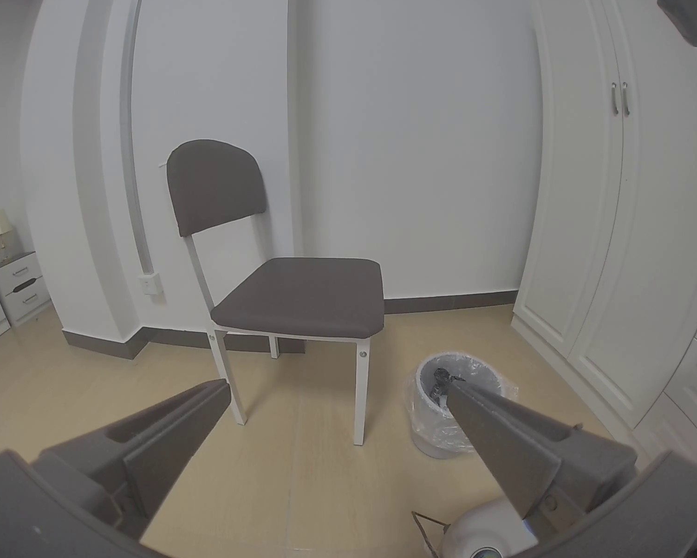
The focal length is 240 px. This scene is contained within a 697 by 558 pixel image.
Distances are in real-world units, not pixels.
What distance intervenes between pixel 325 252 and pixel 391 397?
27.10 inches

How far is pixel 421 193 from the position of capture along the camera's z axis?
3.446 ft

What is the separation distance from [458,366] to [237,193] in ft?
2.56

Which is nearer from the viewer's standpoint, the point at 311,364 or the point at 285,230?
the point at 285,230

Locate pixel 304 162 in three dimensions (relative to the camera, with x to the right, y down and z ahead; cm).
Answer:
(-18.7, -50.0, 95.3)

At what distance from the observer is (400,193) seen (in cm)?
104.4

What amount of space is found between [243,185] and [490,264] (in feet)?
4.16

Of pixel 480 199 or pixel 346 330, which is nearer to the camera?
pixel 346 330

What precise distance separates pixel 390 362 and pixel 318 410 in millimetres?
356

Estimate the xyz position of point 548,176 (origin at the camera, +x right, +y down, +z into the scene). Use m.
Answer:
(0.860, -0.421, 0.797)

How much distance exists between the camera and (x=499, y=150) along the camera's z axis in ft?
3.22

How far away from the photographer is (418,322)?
47.91 inches

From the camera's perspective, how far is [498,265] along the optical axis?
1238mm

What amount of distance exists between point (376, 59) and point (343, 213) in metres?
0.71

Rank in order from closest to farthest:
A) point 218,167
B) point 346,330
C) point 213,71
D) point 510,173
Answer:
1. point 346,330
2. point 218,167
3. point 213,71
4. point 510,173

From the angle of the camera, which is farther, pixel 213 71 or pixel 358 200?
pixel 358 200

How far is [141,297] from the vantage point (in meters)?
0.85

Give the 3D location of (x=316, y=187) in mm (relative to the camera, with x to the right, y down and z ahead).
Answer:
(-139, -401, 1003)

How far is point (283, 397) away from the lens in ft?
2.55

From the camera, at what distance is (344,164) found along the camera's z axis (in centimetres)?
97.2

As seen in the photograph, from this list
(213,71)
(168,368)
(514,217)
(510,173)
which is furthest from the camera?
(514,217)

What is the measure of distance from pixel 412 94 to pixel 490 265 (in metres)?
0.96

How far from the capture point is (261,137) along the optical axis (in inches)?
25.99
